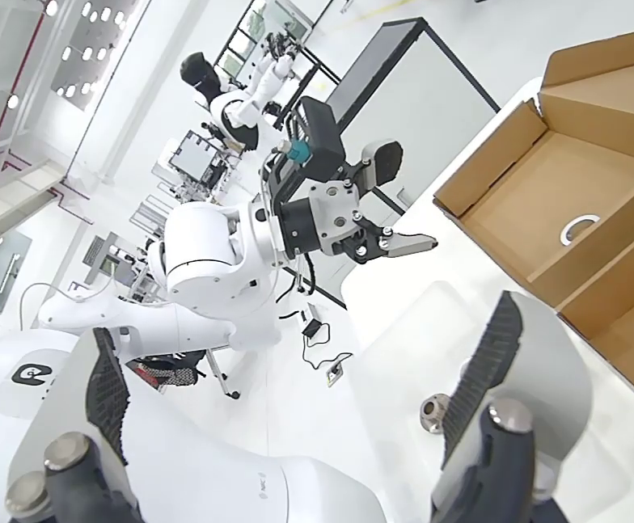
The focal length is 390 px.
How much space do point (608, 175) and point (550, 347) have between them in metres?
0.578

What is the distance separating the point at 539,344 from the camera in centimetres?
8.1

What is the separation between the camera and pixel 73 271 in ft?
19.305

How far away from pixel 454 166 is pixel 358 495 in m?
0.674

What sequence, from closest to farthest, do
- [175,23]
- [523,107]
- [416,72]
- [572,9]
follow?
[523,107] < [416,72] < [572,9] < [175,23]

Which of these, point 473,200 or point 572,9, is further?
point 572,9

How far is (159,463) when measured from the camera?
393 millimetres

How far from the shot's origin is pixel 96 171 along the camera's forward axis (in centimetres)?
598.4

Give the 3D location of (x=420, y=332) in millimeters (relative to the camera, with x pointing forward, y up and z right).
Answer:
(648, -122, 166)

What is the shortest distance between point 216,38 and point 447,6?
127.37 inches

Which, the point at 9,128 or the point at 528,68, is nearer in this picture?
the point at 528,68

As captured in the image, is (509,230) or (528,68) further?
(528,68)

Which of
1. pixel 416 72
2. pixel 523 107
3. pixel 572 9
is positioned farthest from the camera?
pixel 572 9

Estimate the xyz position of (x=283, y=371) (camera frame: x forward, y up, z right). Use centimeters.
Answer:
(282.8, -82.9, -28.7)

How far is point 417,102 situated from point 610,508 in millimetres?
954

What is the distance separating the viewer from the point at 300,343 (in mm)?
2781

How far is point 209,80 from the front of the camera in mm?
2045

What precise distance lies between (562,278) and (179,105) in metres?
6.186

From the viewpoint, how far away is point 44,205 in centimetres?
580.8

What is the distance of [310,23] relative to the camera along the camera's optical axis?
5386 mm

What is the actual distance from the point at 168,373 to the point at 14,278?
4325 mm

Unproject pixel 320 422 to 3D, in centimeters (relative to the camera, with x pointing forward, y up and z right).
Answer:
(208.0, -90.2, -0.5)

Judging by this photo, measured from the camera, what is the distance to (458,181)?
711 mm
